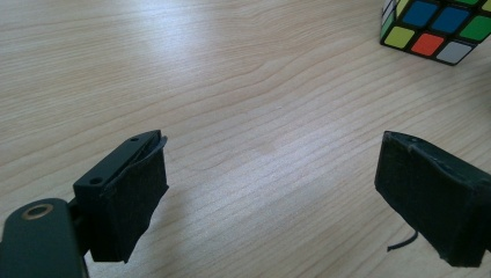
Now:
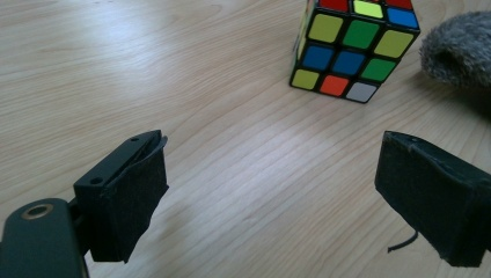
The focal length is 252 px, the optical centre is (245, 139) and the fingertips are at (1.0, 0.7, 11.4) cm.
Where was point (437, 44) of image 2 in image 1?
out of view
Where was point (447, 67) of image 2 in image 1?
out of view
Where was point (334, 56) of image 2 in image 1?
[437, 12]
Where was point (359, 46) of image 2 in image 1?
[466, 2]
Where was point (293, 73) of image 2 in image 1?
[388, 30]
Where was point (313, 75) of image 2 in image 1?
[408, 33]
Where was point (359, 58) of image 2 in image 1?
[463, 15]
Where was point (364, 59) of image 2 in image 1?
[467, 16]
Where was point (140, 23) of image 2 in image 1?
out of view
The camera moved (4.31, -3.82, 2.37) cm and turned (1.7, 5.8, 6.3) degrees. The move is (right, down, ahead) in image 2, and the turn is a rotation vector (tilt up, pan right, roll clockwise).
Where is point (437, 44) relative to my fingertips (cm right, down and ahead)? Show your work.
Same point in image 1: out of view, so can't triangulate
Estimated depth ≈ 15.6 cm
Right of the camera = (x - centre x) · depth / focal length = (437 - 245) · 15.6 / 252 = 11.9 cm
Down from the camera = (y - centre y) · depth / focal length = (44 - 139) · 15.6 / 252 = -5.9 cm
Offset = (right, down, depth) - fingertips = (11.9, -5.9, 15.6) - (1.0, 0.7, 11.4) = (10.9, -6.6, 4.2) cm
Between the fingers? no
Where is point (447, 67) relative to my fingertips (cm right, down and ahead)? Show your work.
Same point in image 1: out of view, so can't triangulate
Estimated depth ≈ 16.1 cm
Right of the camera ≈ 13.1 cm
Down from the camera ≈ -4.6 cm
Offset = (right, down, depth) - fingertips = (13.1, -4.6, 16.1) - (1.0, 0.7, 11.4) = (12.1, -5.3, 4.7) cm
Between the fingers? no
